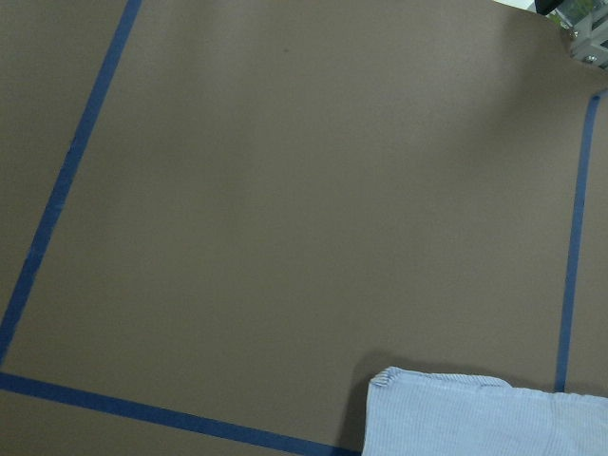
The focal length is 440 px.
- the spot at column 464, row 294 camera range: 34 cm
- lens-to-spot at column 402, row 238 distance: 34 cm
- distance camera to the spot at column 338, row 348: 32 cm
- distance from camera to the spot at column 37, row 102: 31 cm
